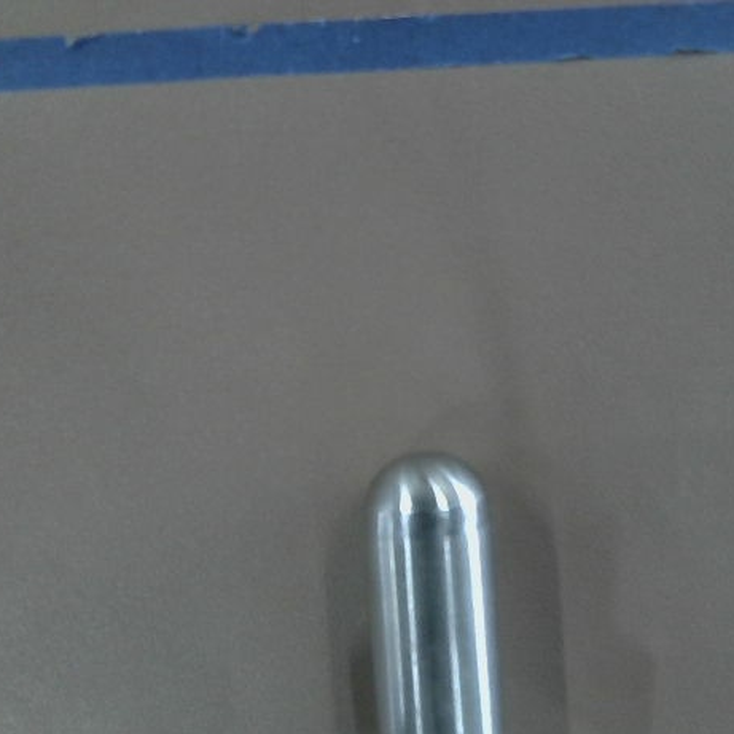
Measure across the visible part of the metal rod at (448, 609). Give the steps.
Real span ≈ 2.4 cm
Edge pixels: (373, 613), (493, 608)
Span in pixels = √((493 - 373)² + (613 - 608)²) = 120 px
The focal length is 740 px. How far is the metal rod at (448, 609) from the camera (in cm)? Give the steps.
Depth = focal length · real span / span in pixels = 740 · 2.4 / 120 = 14.8 cm
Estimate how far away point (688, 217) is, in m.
0.152
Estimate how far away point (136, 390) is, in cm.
15.0
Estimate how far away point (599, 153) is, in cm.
14.9
